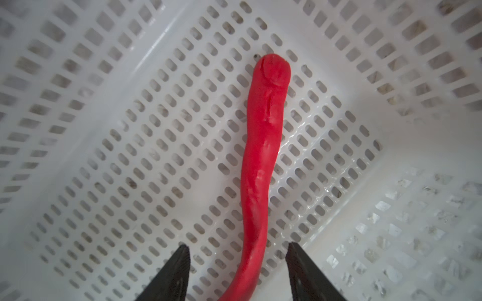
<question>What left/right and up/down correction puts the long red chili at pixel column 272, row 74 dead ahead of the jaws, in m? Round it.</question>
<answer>right 0.02 m and up 0.08 m</answer>
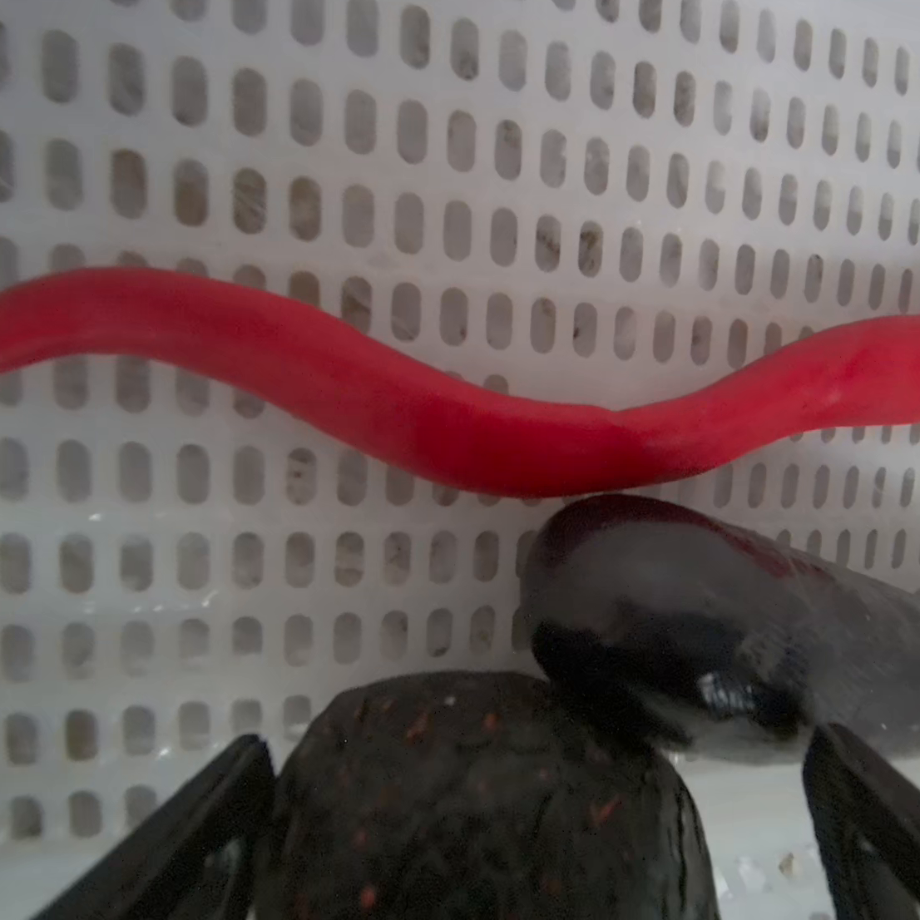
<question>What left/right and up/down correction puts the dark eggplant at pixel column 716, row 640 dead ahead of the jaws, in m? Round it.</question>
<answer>right 0.03 m and up 0.02 m</answer>
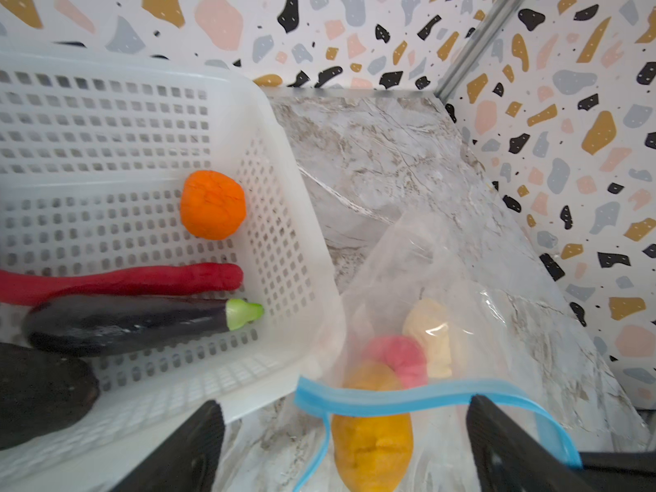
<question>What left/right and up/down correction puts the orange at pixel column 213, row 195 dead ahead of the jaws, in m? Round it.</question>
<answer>left 0.12 m and up 0.02 m</answer>
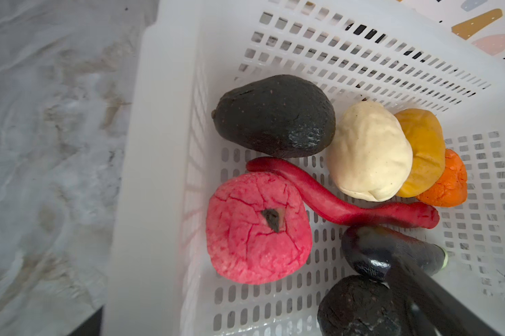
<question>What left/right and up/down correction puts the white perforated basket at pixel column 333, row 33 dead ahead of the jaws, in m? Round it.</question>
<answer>right 0.04 m and up 0.08 m</answer>
